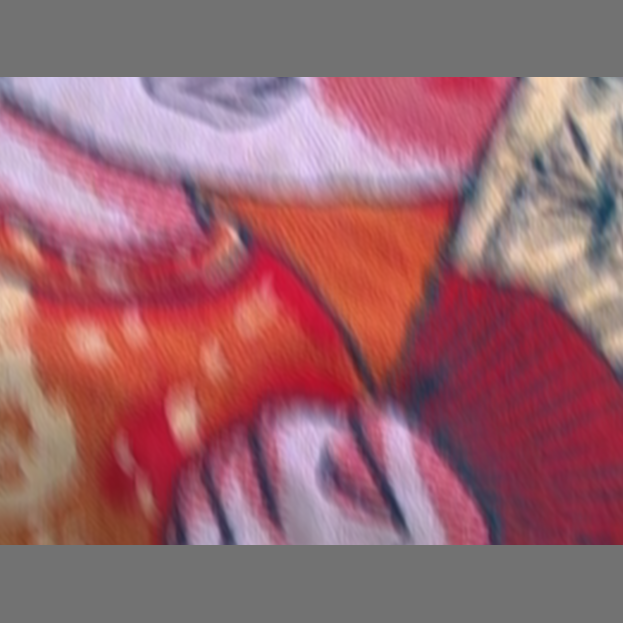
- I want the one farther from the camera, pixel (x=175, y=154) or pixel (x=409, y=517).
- pixel (x=175, y=154)
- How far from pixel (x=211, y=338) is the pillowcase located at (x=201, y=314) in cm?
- about 0.5 centimeters
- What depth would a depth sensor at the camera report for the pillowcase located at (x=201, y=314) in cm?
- about 17.1 centimeters
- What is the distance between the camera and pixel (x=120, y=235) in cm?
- about 17.9 centimeters
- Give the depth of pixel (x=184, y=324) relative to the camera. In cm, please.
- about 17.0 centimeters
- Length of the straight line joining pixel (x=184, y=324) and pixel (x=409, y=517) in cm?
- about 5.3 centimeters
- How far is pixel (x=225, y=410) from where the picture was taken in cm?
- about 16.4 centimeters
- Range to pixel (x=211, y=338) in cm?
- about 16.8 centimeters
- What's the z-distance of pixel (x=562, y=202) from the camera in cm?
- about 19.0 centimeters
